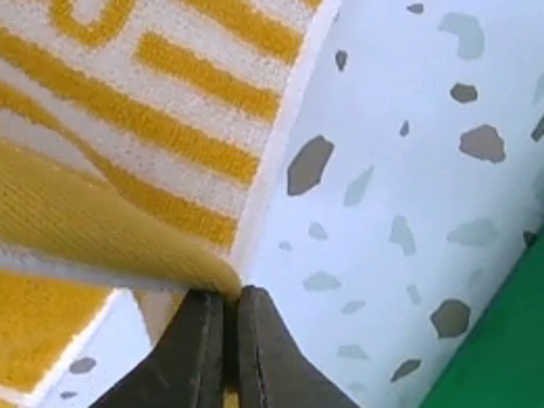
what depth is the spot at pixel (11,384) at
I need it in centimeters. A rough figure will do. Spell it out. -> twenty-four centimetres
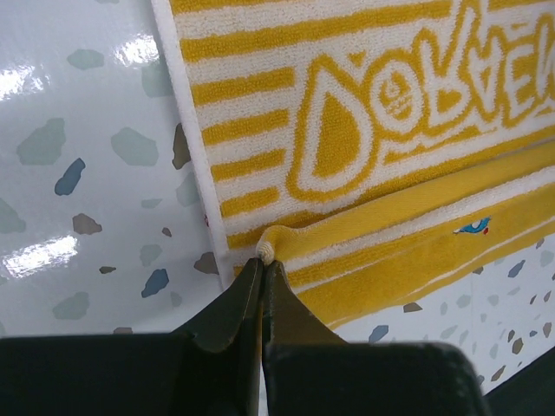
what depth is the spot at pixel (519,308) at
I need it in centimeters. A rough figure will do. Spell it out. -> twenty-nine centimetres
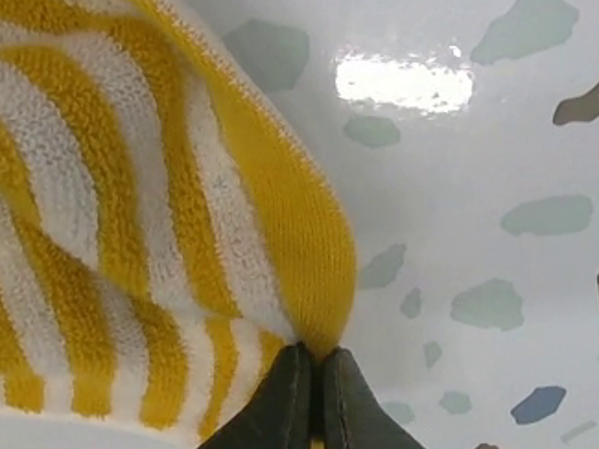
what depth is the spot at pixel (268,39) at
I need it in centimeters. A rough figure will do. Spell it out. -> fourteen centimetres
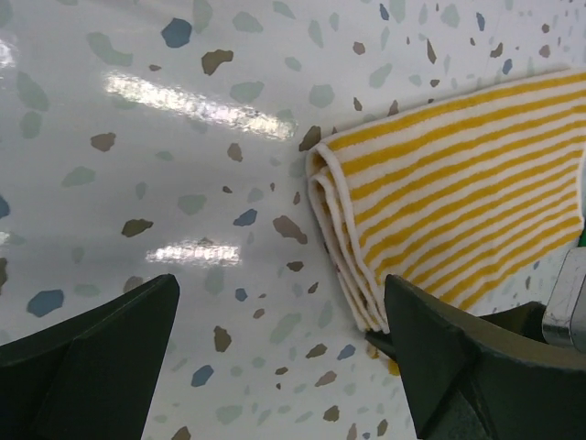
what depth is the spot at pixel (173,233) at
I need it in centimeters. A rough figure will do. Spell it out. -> nineteen centimetres
